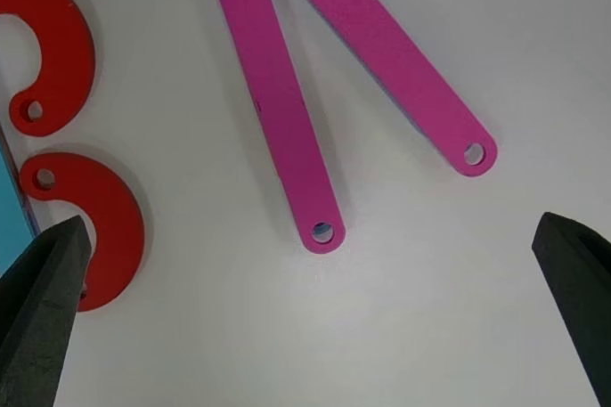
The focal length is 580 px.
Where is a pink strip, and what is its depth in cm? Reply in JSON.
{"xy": [443, 106], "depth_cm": 23.8}
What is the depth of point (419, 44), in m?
0.242
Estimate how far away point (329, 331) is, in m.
0.270
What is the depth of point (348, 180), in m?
0.254
